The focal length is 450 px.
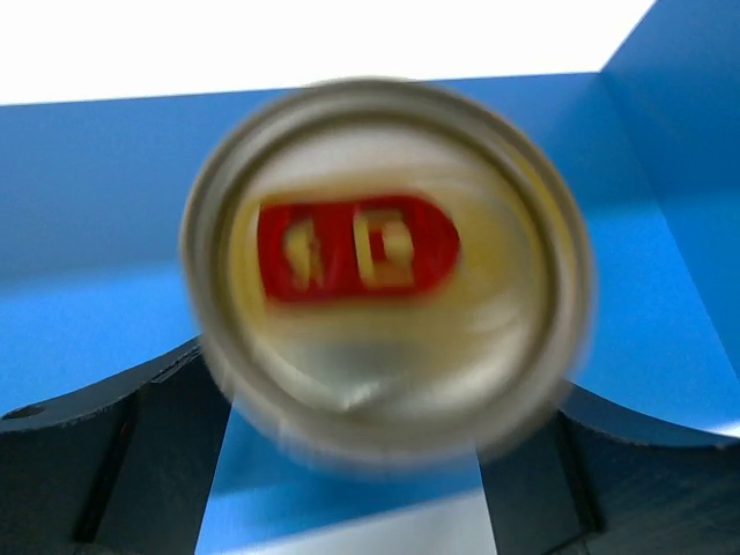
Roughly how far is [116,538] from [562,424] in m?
0.08

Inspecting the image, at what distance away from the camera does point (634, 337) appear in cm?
20.3

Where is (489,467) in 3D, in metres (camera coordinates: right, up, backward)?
(0.031, -0.048, -0.115)

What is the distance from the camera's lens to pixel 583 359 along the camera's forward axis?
0.645ft

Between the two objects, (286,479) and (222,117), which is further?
(222,117)

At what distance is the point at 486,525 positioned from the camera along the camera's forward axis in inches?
6.96

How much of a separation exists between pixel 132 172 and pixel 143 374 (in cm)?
13.1

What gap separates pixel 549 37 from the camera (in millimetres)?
265

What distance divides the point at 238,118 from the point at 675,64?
209 millimetres

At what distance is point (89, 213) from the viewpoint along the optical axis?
0.19 m

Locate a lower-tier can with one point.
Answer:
[387,266]

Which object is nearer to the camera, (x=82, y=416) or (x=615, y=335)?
(x=82, y=416)

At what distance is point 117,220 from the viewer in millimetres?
188

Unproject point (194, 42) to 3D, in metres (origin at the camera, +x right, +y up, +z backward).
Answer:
(-0.089, 0.123, -0.231)

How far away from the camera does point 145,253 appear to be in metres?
0.18

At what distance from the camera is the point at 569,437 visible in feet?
0.23

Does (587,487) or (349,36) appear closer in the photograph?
(587,487)

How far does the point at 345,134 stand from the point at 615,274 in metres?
0.20
